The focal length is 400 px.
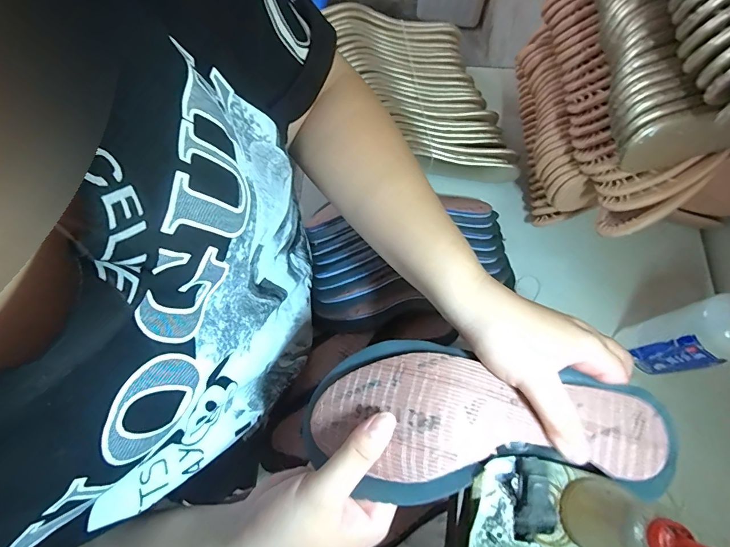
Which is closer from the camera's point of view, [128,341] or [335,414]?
[128,341]

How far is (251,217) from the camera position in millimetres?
252

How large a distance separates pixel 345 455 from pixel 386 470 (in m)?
0.030

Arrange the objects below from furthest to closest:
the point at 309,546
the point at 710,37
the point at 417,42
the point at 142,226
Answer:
1. the point at 417,42
2. the point at 710,37
3. the point at 309,546
4. the point at 142,226

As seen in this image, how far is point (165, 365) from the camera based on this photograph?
206 millimetres

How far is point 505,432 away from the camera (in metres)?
0.251

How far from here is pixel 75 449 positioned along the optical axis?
0.175 m

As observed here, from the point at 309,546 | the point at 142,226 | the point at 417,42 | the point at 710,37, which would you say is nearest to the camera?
the point at 142,226

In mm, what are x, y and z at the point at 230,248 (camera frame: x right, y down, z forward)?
(-79, -15, 235)

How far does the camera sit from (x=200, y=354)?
22.9 cm

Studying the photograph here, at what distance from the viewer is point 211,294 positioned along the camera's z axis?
0.801ft

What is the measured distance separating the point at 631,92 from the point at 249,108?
286 millimetres

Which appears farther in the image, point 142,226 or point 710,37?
point 710,37

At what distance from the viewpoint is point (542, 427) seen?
0.835ft

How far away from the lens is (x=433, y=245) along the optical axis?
0.927 ft

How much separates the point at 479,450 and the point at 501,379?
47 mm

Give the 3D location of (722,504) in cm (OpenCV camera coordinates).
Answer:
(35.9, 23.3, 40.1)

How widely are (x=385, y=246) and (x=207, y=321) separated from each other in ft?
0.465

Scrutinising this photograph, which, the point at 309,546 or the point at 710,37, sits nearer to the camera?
the point at 309,546

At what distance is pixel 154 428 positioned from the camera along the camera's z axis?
0.207 m

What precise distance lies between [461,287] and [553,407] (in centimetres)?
9.3

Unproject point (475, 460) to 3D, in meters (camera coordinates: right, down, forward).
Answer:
(0.067, 0.114, 0.243)

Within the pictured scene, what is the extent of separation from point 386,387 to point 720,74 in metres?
0.292
